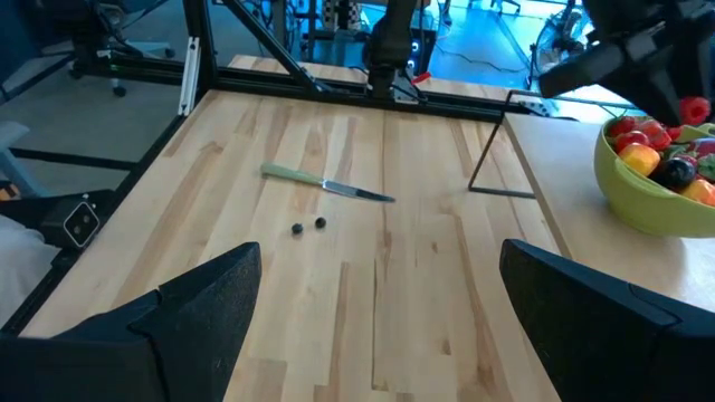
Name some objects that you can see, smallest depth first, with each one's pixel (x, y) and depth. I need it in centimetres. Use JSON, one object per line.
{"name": "green bowl", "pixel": [640, 202], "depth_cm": 30.6}
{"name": "knife with green handle", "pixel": [268, 169], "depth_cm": 58.6}

